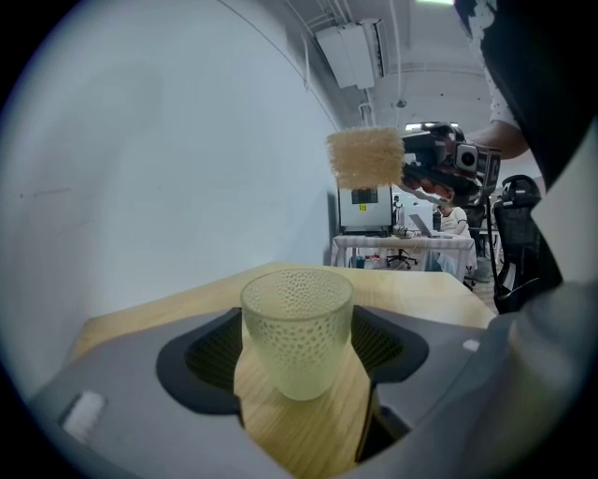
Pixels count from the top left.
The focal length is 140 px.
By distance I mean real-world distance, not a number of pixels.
Any idea how far the point at [396, 148] is from the point at [286, 210]? -> 56.5 centimetres
Find the distance between the point at [252, 149] and the camera. -> 46.3 centimetres
Depth reading at the point at [367, 359]? -> 6.0 centimetres
